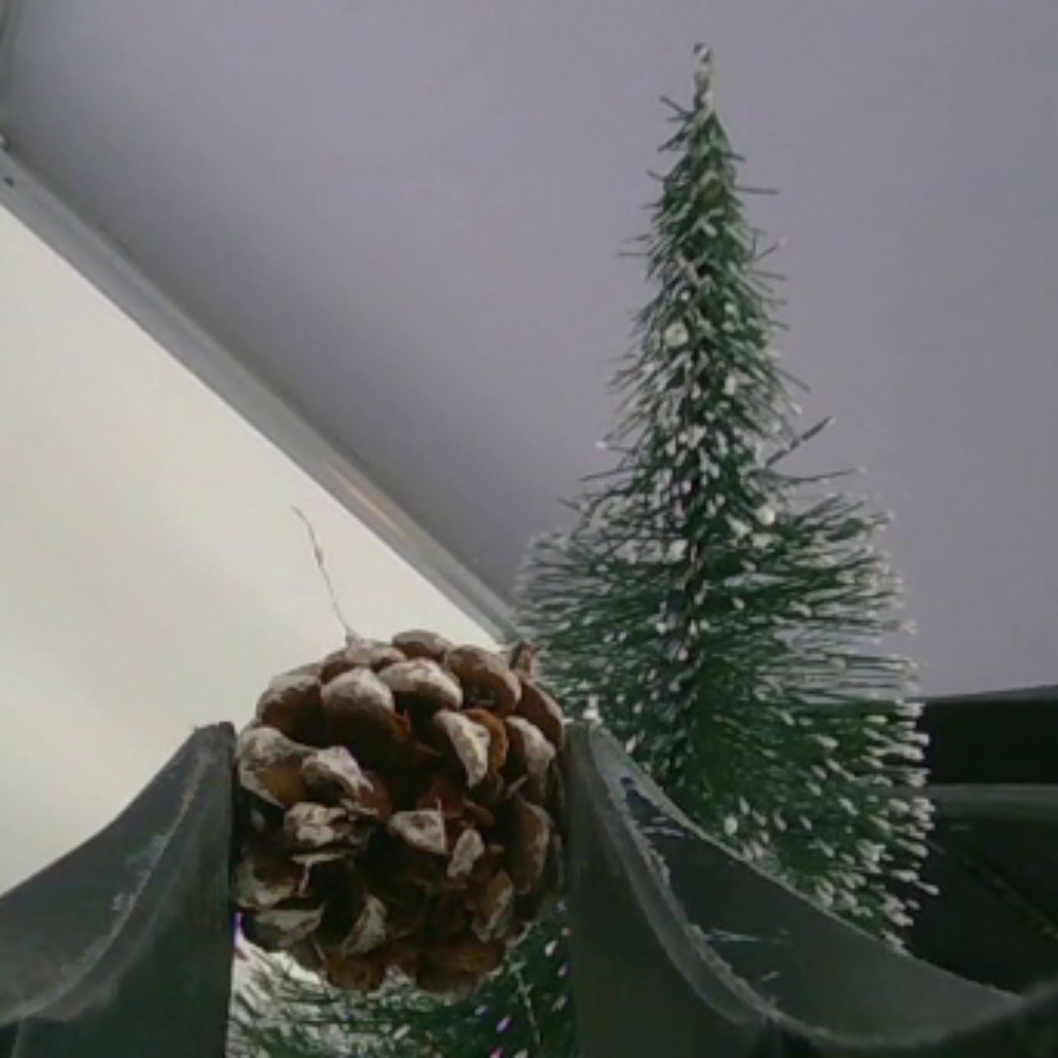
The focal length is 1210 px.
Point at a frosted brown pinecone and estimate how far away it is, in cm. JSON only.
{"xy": [402, 809], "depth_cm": 12.9}
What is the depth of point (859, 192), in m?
0.530
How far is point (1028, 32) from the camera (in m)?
0.470
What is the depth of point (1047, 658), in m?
0.591
